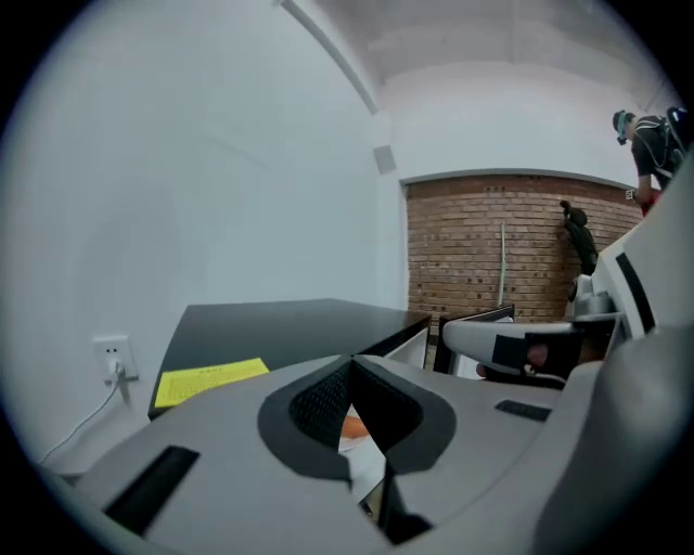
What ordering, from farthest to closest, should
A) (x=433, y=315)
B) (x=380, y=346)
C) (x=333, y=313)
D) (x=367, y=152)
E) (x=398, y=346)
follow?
(x=433, y=315)
(x=367, y=152)
(x=333, y=313)
(x=398, y=346)
(x=380, y=346)

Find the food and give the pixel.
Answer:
(355, 428)

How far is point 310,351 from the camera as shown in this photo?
15.5 cm

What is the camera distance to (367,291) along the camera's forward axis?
3.439 ft

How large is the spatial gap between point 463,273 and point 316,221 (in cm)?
117.0

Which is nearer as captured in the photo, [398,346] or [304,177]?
[398,346]

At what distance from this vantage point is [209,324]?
19.9 centimetres

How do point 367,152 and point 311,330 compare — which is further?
point 367,152

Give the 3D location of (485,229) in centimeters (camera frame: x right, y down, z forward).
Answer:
(107.3, -37.4, 104.5)

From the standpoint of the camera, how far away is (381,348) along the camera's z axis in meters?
0.183

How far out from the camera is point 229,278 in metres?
0.356

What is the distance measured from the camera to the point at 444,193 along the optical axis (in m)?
1.202

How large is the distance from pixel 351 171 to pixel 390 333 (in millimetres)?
954

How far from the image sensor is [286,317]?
0.285 meters

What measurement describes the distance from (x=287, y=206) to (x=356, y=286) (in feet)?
1.841

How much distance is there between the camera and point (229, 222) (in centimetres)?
34.9

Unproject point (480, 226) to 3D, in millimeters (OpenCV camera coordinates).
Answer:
(1045, -402, 1062)

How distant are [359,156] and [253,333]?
117.8 centimetres
